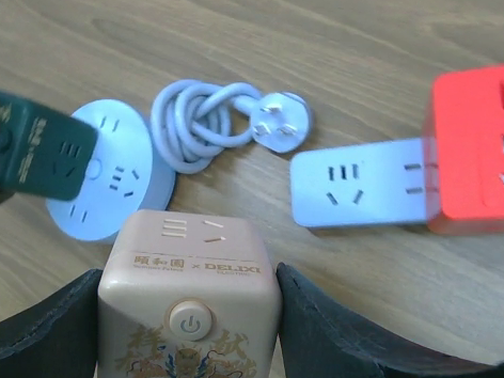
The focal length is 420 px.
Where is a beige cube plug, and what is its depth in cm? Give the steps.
Location: (188, 327)
Edge pixels: (99, 312), (277, 321)
Apparent size = √((277 − 99)² + (321 − 312)²) = 178 px
Real size ≈ 5.3 cm
Depth = focal length × real size ÷ apparent size = 420 × 5.3 ÷ 178 = 12.5 cm
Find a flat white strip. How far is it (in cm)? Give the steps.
Location: (360, 187)
Edge pixels: (355, 145), (360, 225)
Apparent size = √((360 − 355)² + (225 − 145)²) = 80 px
Real size ≈ 4.4 cm
Depth = focal length × real size ÷ apparent size = 420 × 4.4 ÷ 80 = 23.1 cm
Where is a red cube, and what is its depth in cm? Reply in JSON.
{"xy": [492, 144], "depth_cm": 15.6}
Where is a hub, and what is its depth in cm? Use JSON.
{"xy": [113, 182], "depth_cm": 28.3}
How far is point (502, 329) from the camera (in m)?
0.219
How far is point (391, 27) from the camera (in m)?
0.258
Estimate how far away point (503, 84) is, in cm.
15.6
